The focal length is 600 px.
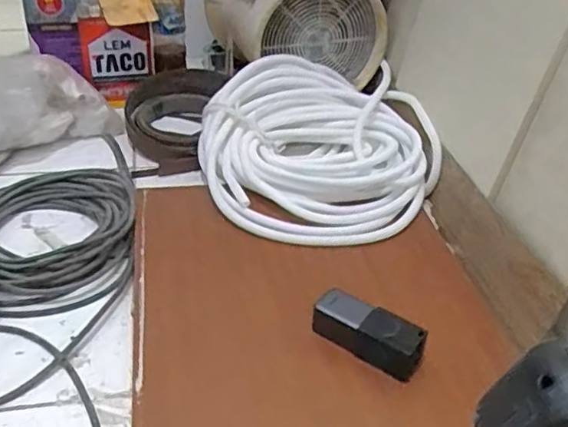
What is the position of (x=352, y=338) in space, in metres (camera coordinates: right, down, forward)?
(0.097, 0.177, 0.852)

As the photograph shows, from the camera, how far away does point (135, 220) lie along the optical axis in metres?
1.108

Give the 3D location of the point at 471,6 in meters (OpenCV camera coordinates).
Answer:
(0.412, -0.455, 1.325)

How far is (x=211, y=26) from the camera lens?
166.3cm

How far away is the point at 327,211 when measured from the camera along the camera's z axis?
1118 millimetres

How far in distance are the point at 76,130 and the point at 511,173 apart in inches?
38.68

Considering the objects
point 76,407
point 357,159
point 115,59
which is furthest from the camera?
point 115,59

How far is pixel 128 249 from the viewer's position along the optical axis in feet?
3.525

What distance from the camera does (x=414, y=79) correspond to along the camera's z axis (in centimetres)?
145.6

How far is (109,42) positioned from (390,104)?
2.449 ft

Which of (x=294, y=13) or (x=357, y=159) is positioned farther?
(x=294, y=13)

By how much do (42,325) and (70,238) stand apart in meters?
0.195

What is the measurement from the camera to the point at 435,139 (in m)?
1.226

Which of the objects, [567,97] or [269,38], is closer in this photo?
[567,97]

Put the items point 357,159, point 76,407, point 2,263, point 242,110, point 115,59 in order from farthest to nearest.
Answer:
1. point 115,59
2. point 242,110
3. point 357,159
4. point 2,263
5. point 76,407

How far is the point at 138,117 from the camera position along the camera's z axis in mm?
1495

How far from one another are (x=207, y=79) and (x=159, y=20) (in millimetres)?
197

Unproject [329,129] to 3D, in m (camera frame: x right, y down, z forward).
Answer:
(0.104, -0.194, 1.384)

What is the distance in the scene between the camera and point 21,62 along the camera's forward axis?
4.602ft

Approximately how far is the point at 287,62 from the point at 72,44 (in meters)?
0.652

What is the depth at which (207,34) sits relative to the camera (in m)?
1.641

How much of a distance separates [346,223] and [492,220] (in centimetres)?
25.5

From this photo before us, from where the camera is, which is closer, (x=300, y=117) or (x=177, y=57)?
(x=300, y=117)
